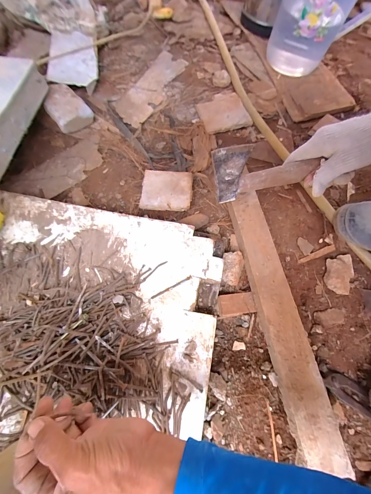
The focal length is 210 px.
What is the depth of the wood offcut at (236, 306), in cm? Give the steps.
Opposite edges: (217, 307), (254, 302)
Actual size ≈ 6.7 cm
Apparent size = √((254 - 217)² + (307 - 302)²) = 37 px
Distance from the camera = focal length · actual size / apparent size = 210 · 6.7 / 37 = 38.0 cm
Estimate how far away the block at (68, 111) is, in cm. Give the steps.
Opposite edges: (49, 85), (84, 128)
Actual size ≈ 12.5 cm
Apparent size = √((84 - 49)² + (128 - 85)²) = 55 px
Distance from the camera = focal length · actual size / apparent size = 210 · 12.5 / 55 = 47.7 cm
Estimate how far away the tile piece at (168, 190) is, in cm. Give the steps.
Opposite edges: (141, 190), (192, 190)
Actual size ≈ 10.9 cm
Apparent size = 192 - 141 = 51 px
Distance from the camera = focal length · actual size / apparent size = 210 · 10.9 / 51 = 44.9 cm
